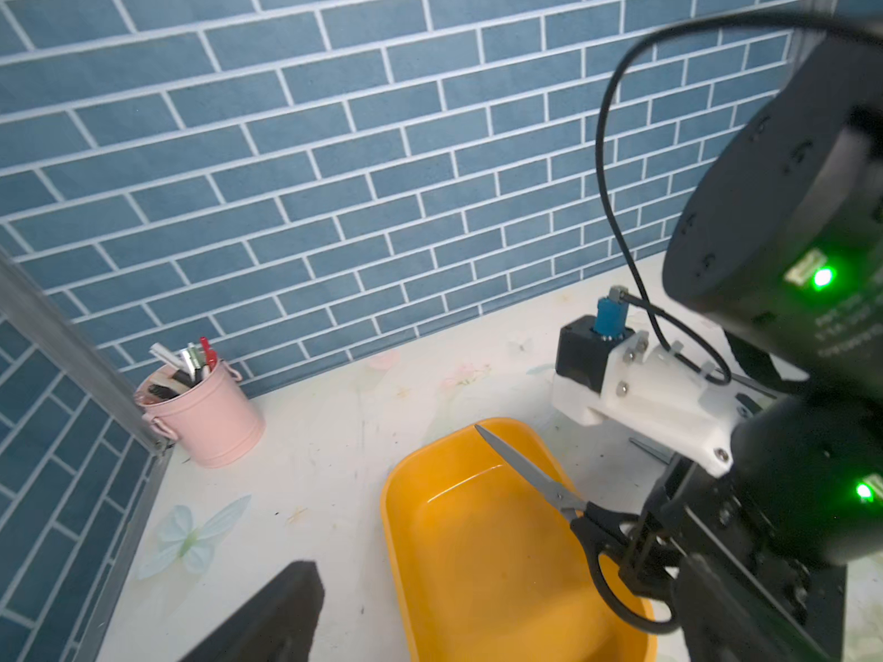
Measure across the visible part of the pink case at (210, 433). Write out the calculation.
True size: about 10.9 cm
Endpoints: (189, 389), (225, 465)
Size in pixels = sqrt((225 - 189)^2 + (465 - 389)^2) = 84 px
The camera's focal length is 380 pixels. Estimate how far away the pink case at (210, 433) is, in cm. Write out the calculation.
Depth = focal length * true size / size in pixels = 380 * 10.9 / 84 = 49.3 cm
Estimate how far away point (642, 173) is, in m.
0.700
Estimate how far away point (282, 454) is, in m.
0.505
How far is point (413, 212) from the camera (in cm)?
58.4
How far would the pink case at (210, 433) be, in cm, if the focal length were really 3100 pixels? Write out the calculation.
Depth = focal length * true size / size in pixels = 3100 * 10.9 / 84 = 402.3 cm
